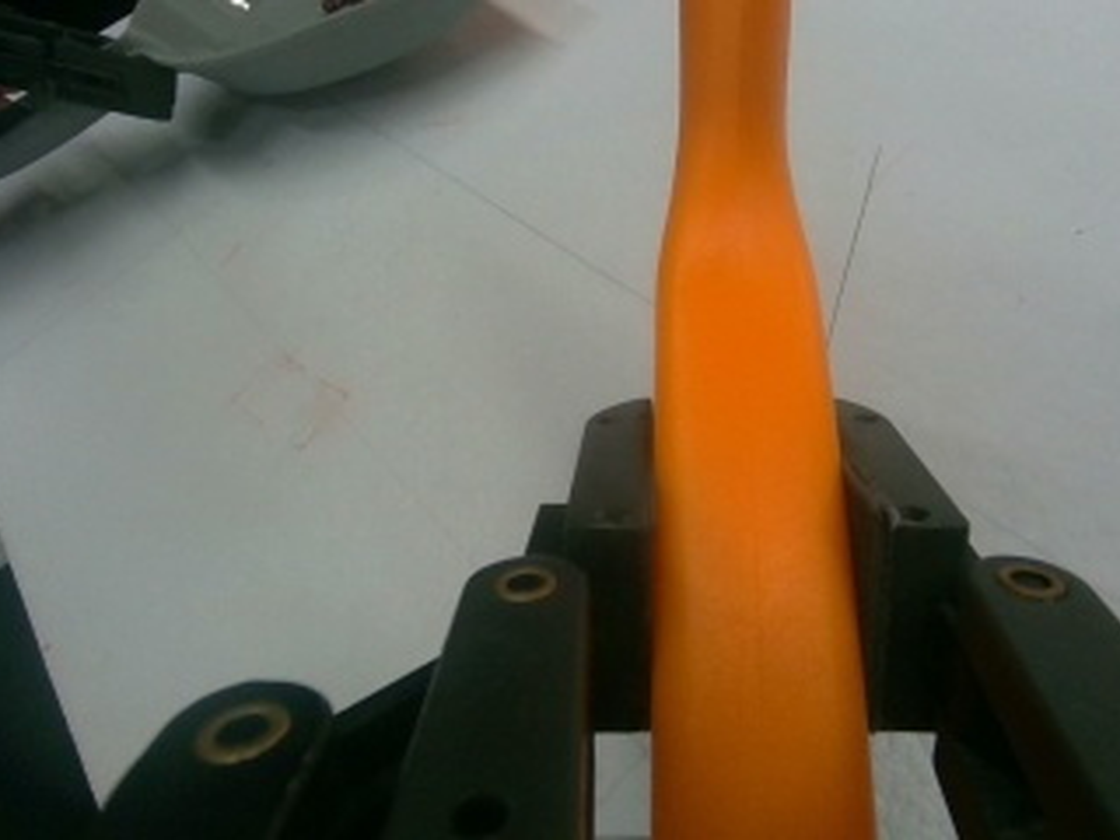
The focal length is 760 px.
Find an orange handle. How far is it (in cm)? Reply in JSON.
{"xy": [761, 701], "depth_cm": 7.5}
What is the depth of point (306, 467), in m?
0.236
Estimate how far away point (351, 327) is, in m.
0.266
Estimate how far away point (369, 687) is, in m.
0.192
